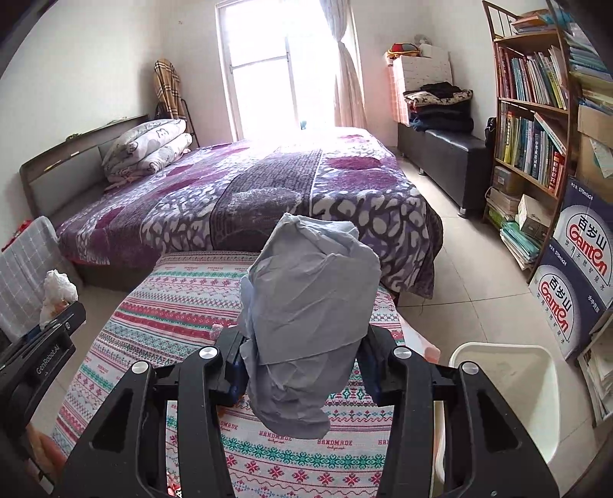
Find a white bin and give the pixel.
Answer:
[509,383]

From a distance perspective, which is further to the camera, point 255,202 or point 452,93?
point 452,93

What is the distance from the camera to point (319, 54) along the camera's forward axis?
71.18 inches

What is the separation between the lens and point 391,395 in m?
0.062

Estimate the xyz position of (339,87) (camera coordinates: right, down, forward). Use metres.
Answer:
(0.320, -1.586, 1.891)

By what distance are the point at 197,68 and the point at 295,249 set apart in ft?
9.803

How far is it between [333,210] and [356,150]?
1.706ft

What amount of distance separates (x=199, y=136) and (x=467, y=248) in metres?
2.816

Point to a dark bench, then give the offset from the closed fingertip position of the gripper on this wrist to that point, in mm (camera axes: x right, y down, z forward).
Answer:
(444, 157), offset (804, -581, 1006)

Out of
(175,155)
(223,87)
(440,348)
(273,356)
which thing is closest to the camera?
(273,356)

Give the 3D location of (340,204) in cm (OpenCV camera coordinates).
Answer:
(7.6, -10.3, 52.1)

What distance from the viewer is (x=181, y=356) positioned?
0.319 meters

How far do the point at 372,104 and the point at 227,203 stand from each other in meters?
2.128

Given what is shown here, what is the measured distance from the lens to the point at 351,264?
0.086m

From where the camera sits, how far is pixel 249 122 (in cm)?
234.7

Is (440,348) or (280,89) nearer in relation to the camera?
(440,348)

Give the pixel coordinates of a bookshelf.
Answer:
(536,115)

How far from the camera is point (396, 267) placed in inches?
19.59

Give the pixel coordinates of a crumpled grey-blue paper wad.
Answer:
(310, 325)

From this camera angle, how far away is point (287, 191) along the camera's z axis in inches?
23.55

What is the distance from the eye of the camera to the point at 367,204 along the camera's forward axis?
0.510 m
